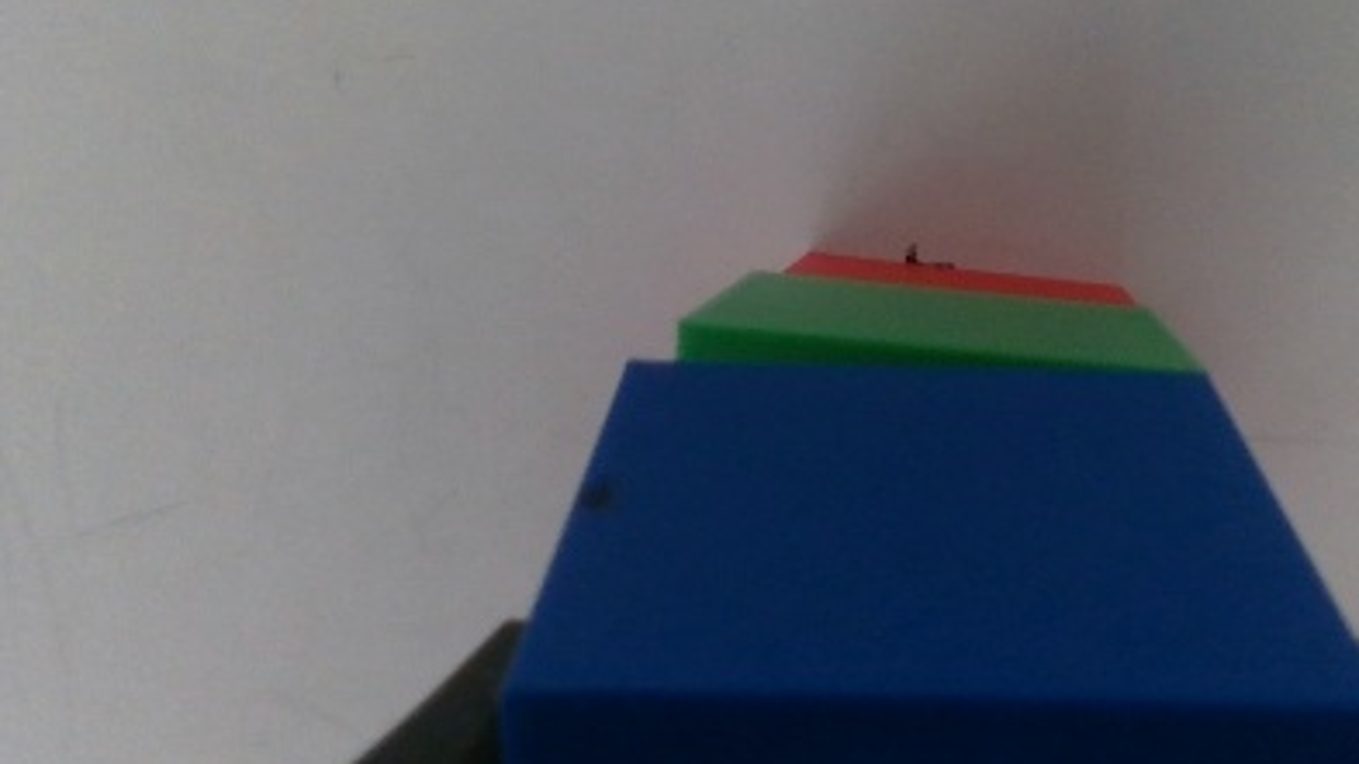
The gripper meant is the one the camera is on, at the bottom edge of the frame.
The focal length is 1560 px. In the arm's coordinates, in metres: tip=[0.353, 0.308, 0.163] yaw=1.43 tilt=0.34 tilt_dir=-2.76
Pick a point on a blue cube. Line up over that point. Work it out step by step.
Blue cube: pixel (931, 565)
Spot straight below the gripper: (917, 738)
Gap right in the picture ≈ 0.000 m
Gap up in the picture ≈ 0.013 m
Picture right, in the arm's axes = (cos(yaw), sin(yaw)) = (cos(1.43), sin(1.43)) = (0.140, 0.990)
Picture up, in the arm's axes = (-sin(yaw), cos(yaw)) = (-0.990, 0.140)
Move = gap right · picture right + gap up · picture up = 0.000 · (0.140, 0.990) + 0.013 · (-0.990, 0.140) = (-0.013, 0.002) m
New position = tip + move = (0.353, 0.308) + (-0.013, 0.002) = (0.340, 0.310) m
Length of the move = √((-0.013)² + 0.002²) = 0.013 m
Already lined up (within 0.02 m)? 0.013 < 0.02, so yes
